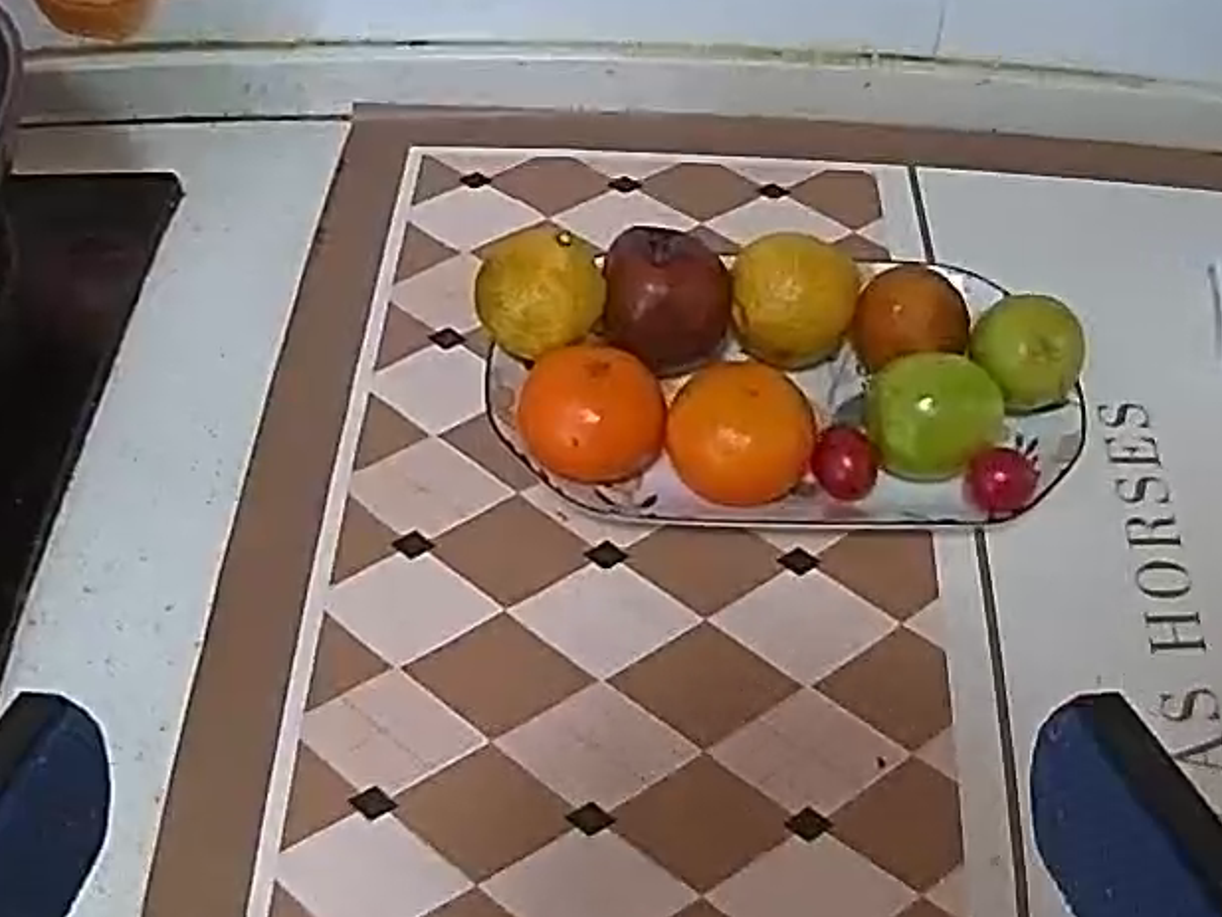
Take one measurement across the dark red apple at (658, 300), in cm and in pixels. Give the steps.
True size ≈ 5.7 cm
Endpoints: (604, 298), (731, 305)
Size in the image = √((731 - 604)² + (305 - 298)²) = 127 px
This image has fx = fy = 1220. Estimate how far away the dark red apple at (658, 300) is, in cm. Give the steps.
Distance = focal length × true size / size in the image = 1220 × 5.7 / 127 = 54.8 cm
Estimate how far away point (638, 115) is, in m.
0.710
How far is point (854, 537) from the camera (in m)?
0.519
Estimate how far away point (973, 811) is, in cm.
43.3
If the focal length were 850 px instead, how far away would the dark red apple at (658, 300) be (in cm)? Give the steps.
Distance = focal length × true size / size in the image = 850 × 5.7 / 127 = 38.1 cm
